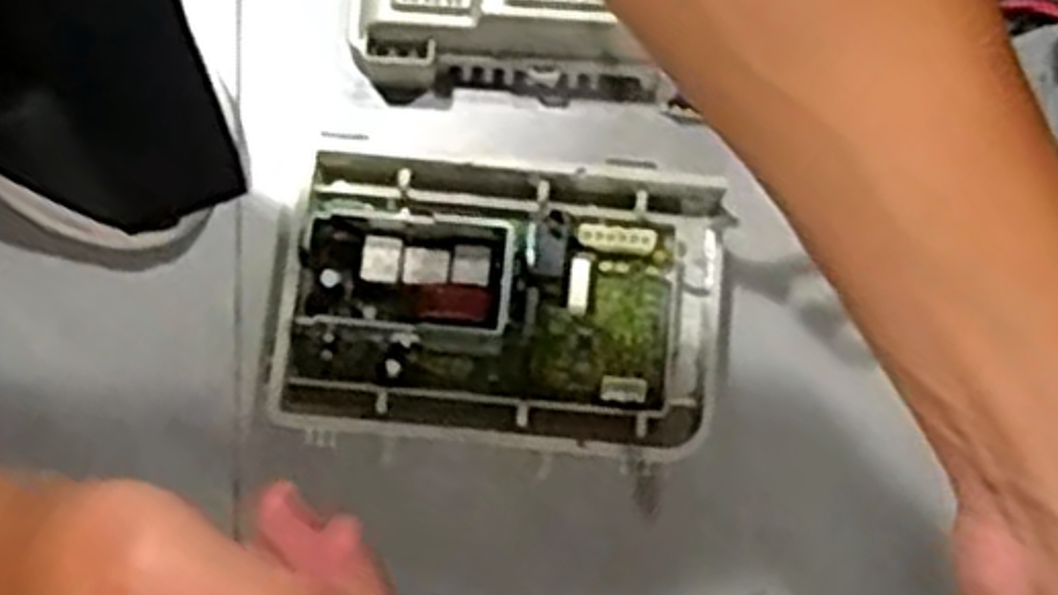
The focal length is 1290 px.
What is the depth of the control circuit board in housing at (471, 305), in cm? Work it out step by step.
Edge pixels: (277, 278), (729, 323)
Physical size ~ 19.2 cm
Size in the image = sqrt((729 - 277)**2 + (323 - 278)**2) = 454 px
Depth = focal length * physical size / size in the image = 1290 * 19.2 / 454 = 54.6 cm
